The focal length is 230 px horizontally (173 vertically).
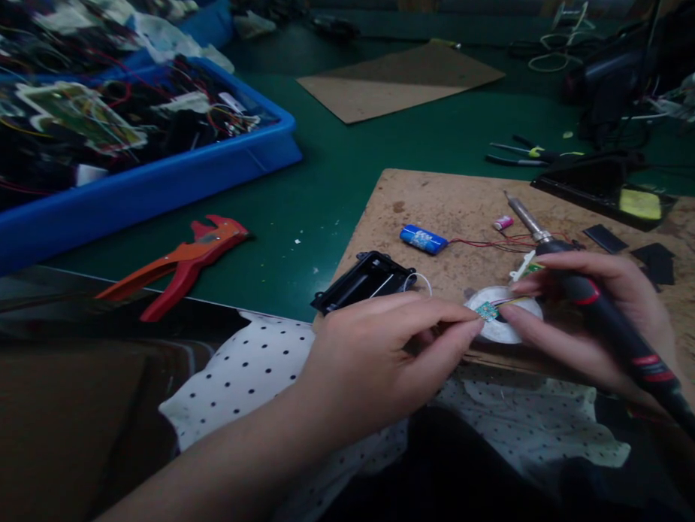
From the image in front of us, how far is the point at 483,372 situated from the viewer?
0.32m

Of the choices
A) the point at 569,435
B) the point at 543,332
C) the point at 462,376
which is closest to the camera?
the point at 543,332

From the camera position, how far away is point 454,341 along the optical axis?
0.13m

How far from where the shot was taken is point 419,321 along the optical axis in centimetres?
11.9

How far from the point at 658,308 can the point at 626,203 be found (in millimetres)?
237

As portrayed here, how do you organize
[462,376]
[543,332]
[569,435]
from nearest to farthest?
[543,332], [569,435], [462,376]

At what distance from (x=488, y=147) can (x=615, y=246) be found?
28.8 centimetres

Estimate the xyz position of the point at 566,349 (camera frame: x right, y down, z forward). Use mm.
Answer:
(136, 75, 114)

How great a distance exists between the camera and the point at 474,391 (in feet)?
1.01

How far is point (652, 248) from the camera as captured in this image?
0.589ft

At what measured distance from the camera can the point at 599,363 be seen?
104 millimetres

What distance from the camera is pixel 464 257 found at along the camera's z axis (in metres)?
0.24

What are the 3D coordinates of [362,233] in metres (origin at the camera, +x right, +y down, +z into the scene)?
(0.020, -0.044, 0.298)

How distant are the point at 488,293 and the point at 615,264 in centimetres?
8.5

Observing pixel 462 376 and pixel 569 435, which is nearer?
pixel 569 435

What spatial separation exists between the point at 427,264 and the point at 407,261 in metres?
0.02

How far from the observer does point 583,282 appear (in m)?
0.11

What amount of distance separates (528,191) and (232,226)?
1.302 feet

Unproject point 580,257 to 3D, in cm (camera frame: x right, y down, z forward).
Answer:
(13.3, -0.3, 10.4)

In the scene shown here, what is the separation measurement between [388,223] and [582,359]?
25.6 cm

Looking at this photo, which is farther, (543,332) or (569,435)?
(569,435)

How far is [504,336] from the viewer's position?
14.4cm
